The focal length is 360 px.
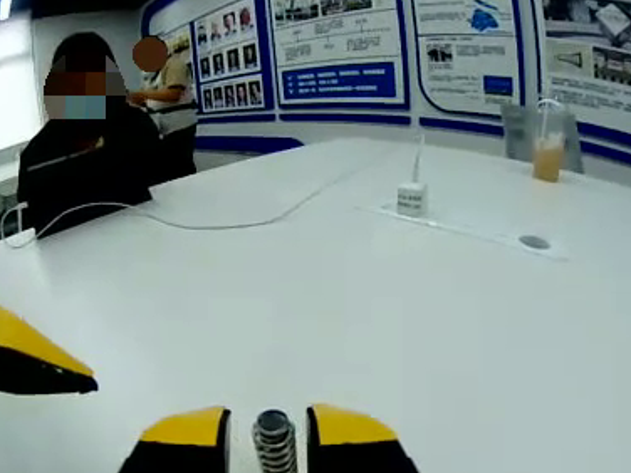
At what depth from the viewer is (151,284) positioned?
313mm

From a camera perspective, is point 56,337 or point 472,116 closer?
point 56,337

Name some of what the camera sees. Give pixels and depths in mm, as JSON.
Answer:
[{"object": "small coil spring", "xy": [277, 455], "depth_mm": 110}]

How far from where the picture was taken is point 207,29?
304.0 centimetres

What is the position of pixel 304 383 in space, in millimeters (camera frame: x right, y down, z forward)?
(-5, 89, 201)

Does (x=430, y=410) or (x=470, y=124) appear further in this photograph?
(x=470, y=124)

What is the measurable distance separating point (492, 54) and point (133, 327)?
2.167 meters

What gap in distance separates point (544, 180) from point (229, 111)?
3.183m

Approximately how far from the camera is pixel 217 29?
9.688 feet

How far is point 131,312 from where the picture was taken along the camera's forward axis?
267 millimetres

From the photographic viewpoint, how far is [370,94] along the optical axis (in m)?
2.310

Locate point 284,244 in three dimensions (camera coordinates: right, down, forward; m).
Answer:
(-0.034, 0.008, 0.391)

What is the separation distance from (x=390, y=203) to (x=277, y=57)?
2.622 metres

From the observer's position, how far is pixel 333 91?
248.7 cm

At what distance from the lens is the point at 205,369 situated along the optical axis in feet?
0.687

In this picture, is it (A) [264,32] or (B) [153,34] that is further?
(B) [153,34]

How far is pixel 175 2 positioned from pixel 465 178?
13.381 ft

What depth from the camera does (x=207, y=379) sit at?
0.202m
